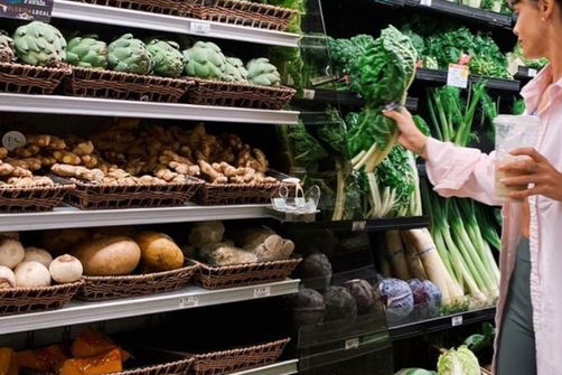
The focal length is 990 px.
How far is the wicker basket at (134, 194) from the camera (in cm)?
234.4
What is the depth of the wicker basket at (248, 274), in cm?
261.7
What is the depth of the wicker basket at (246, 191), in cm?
259.8
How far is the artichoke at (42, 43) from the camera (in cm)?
215.2
